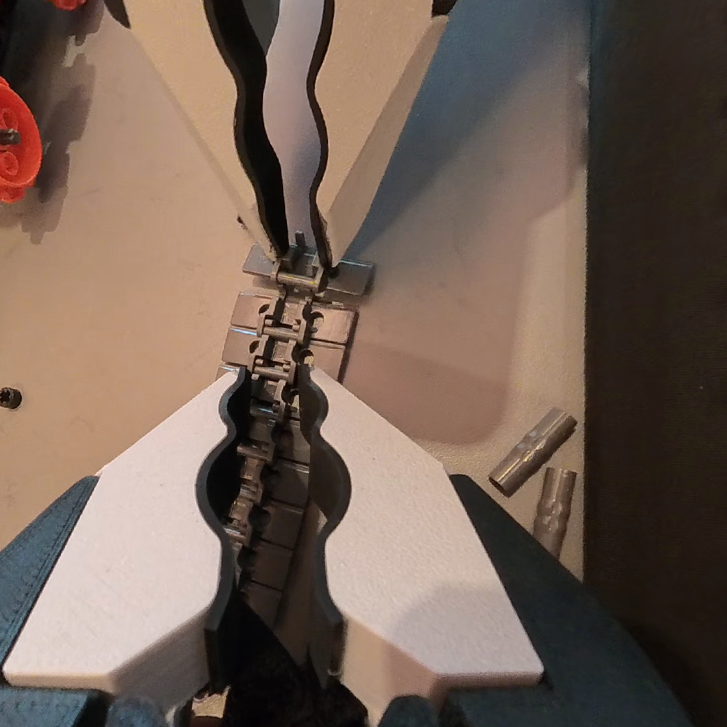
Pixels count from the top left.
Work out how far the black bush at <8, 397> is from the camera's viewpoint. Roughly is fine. About 17 cm.
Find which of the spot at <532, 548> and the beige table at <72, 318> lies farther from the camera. The beige table at <72, 318>.
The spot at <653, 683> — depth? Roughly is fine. About 6 cm.
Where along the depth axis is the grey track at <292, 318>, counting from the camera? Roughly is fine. About 16 cm.
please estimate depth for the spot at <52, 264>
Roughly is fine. About 18 cm.
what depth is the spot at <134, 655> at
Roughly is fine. About 6 cm.
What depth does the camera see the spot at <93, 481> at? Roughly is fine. About 8 cm.
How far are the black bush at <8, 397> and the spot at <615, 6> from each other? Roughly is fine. About 21 cm.
